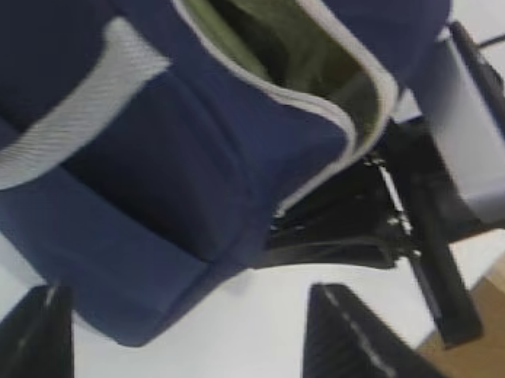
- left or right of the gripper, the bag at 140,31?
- Looks like left.
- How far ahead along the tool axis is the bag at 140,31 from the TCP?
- Roughly 3.9 inches.
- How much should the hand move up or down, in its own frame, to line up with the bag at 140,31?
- It's 1.2 inches up in the gripper's frame.
